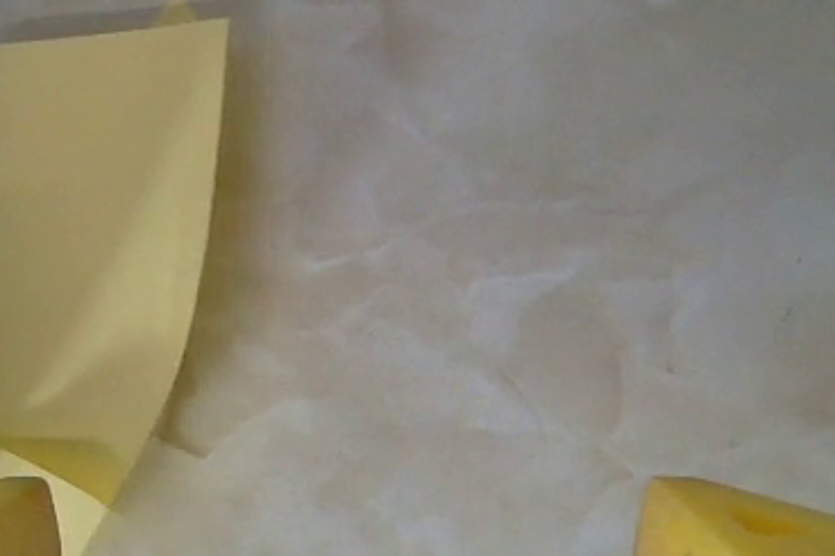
How far is the fingertip position from the paper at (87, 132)? Spell it out. Six inches.
